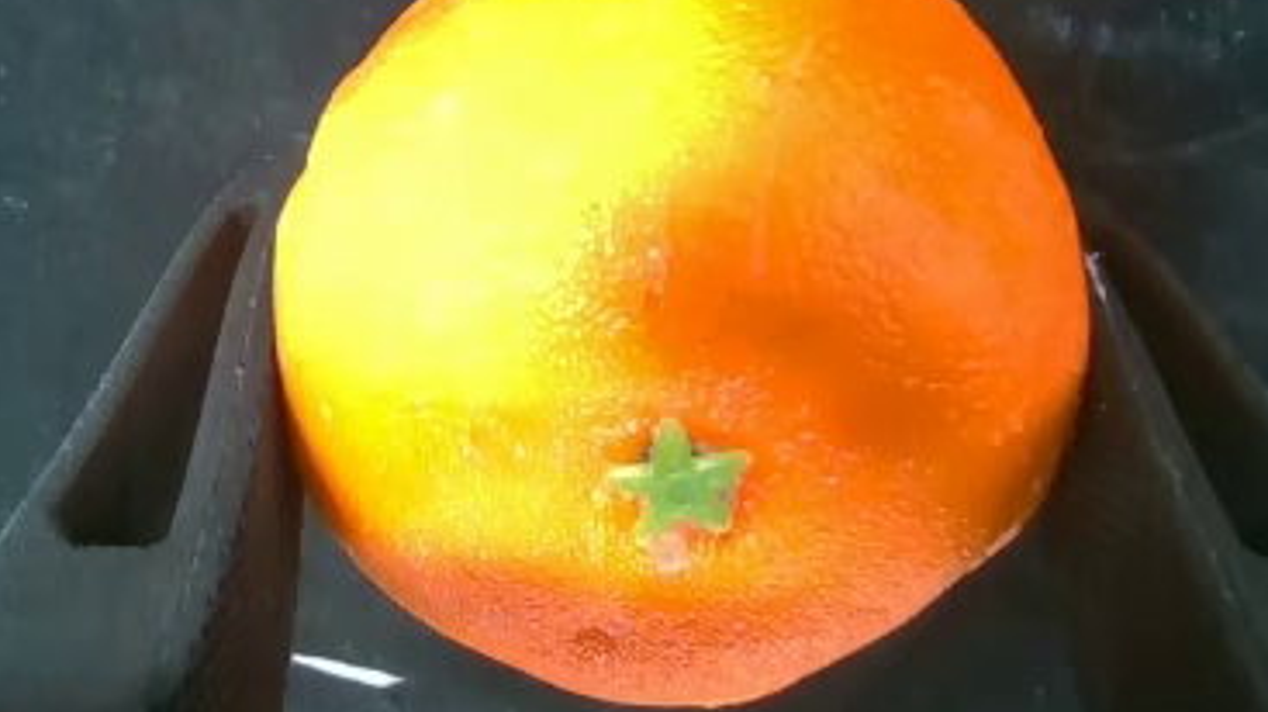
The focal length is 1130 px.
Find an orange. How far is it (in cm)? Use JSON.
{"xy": [685, 278], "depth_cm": 8.0}
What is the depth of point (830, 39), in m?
0.09
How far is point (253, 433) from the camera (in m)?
0.09
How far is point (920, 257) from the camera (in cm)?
8.2
